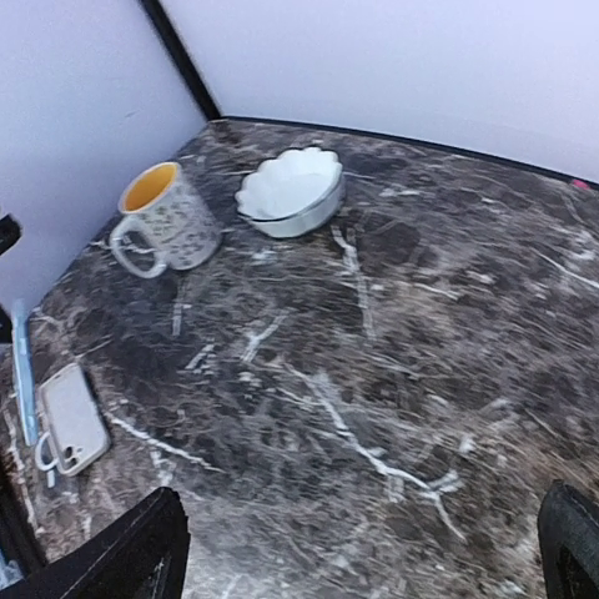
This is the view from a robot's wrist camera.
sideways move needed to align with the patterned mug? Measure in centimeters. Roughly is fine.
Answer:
23 left
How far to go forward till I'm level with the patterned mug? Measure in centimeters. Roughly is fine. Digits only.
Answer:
38
